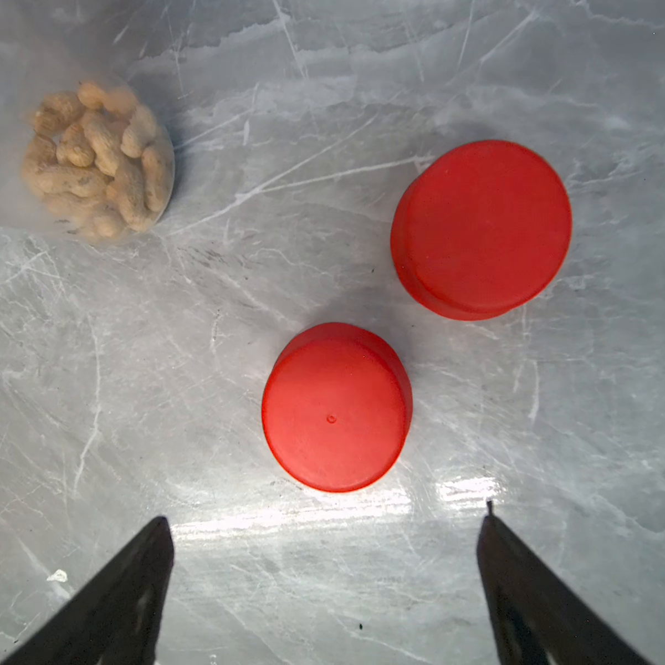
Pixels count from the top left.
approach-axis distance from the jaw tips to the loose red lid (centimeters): 6.9
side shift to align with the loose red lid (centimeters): right by 0.4
